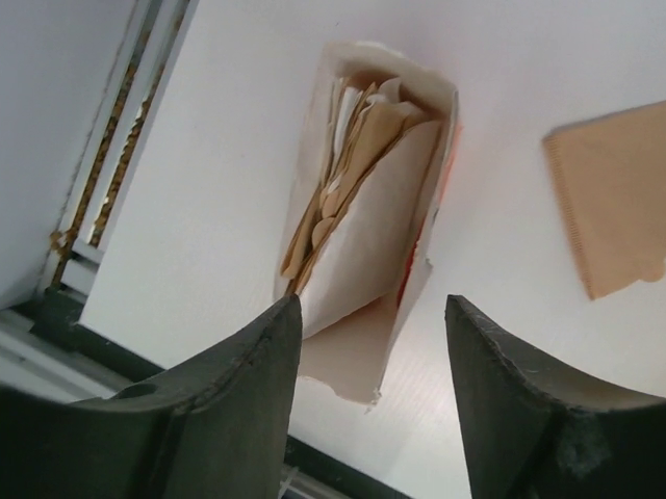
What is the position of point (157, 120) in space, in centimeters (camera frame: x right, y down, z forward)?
(-12.3, -9.2, 33.0)

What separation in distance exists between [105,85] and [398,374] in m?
0.329

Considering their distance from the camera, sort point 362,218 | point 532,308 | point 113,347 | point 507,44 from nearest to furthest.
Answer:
1. point 362,218
2. point 507,44
3. point 532,308
4. point 113,347

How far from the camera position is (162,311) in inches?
13.92

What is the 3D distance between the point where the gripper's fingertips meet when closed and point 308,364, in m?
0.068

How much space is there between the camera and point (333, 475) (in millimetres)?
349

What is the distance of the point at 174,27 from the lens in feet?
1.115

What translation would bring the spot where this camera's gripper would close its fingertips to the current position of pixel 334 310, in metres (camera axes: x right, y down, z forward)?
(-0.012, 0.013, 0.085)

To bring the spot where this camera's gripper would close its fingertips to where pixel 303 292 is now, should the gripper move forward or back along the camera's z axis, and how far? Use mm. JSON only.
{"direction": "forward", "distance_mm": 55}

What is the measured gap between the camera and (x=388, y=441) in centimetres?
33.5

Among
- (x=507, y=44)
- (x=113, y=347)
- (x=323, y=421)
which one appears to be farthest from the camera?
(x=113, y=347)

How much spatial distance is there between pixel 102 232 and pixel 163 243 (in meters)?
0.064

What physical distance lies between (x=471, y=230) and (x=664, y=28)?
0.169 meters

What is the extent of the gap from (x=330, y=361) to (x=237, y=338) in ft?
0.352

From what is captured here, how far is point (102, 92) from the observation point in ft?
1.257

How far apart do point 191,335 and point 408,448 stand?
0.186m

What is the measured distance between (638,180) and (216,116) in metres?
0.285

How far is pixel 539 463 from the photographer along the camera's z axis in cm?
6.2

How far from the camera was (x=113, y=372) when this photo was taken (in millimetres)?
383

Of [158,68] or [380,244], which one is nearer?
[380,244]

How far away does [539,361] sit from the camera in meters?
0.086

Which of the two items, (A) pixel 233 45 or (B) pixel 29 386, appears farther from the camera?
(B) pixel 29 386

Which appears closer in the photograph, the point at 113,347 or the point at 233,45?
the point at 233,45

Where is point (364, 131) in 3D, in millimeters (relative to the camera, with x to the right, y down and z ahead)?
(14, -51, 195)

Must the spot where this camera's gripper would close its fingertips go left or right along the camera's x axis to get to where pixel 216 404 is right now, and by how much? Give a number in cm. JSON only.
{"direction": "left", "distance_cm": 3.2}

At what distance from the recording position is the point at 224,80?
315mm

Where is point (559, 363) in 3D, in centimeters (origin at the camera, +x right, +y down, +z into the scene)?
(4.5, 2.3, 8.4)
